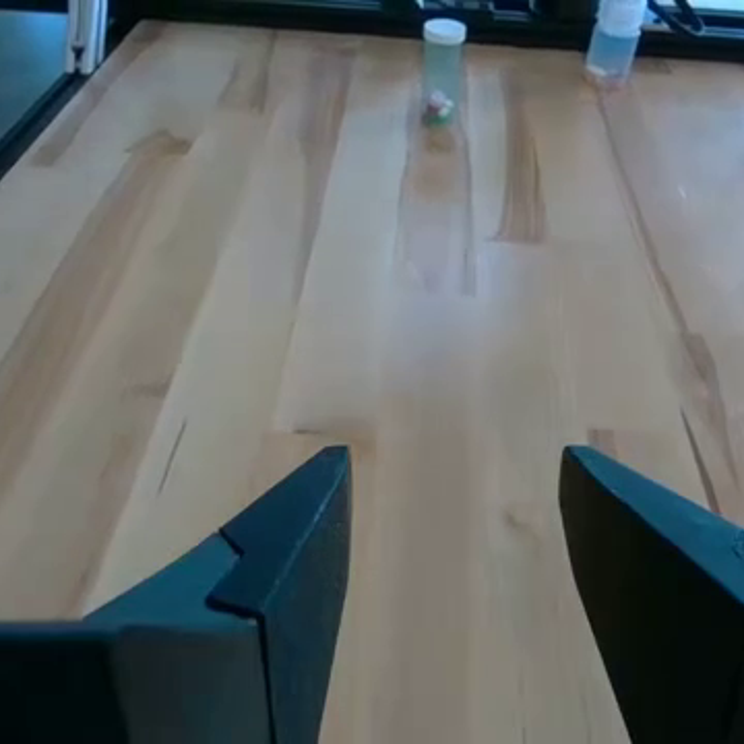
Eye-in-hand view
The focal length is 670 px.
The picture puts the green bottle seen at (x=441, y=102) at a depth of 0.456 meters.
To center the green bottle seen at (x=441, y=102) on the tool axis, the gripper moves 0.010 meters right and 0.068 meters up.
